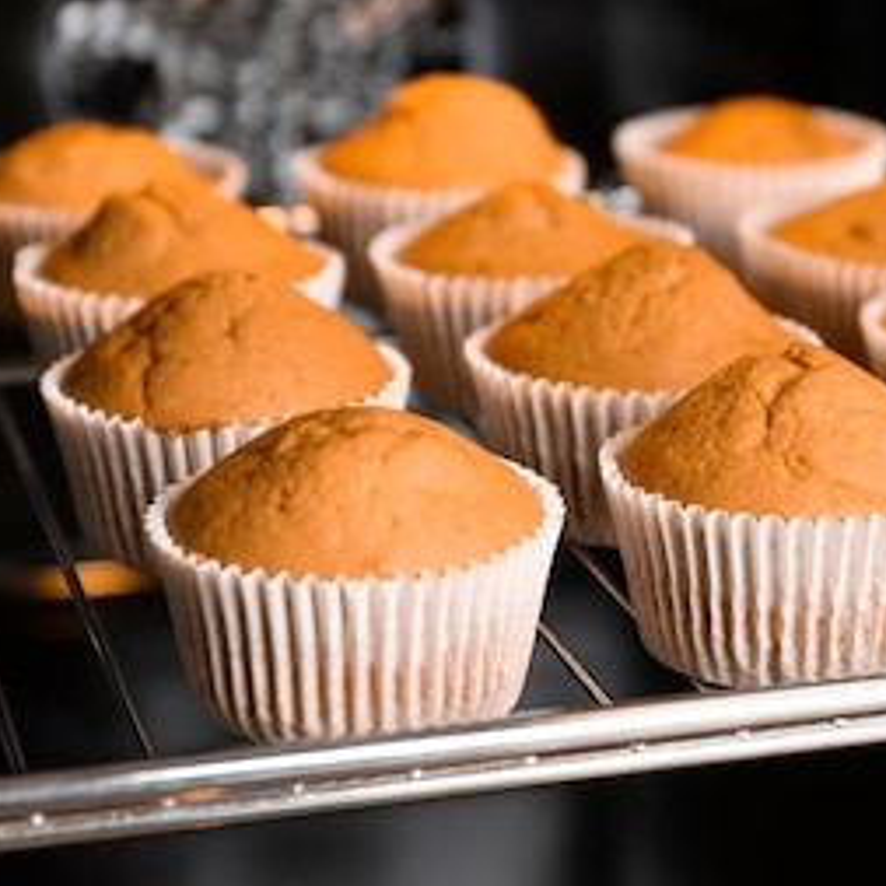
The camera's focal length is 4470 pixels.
I'd like to know the width of the baked muffin seen at <355, 576>. -> 7.2 centimeters.
Can you estimate how far the golden brown cupcake top seen at <355, 499> is from the baked muffin seen at <355, 576>? -> 1.5 centimeters.
What's the span of the golden brown cupcake top seen at <355, 499> along its longest direction? -> 6.6 centimeters.
What's the physical length of the white fluted paper liner seen at <355, 635>? -> 6.6 centimeters.
Depth estimate for the white fluted paper liner seen at <355, 635>, please. -> 80.8 centimeters.
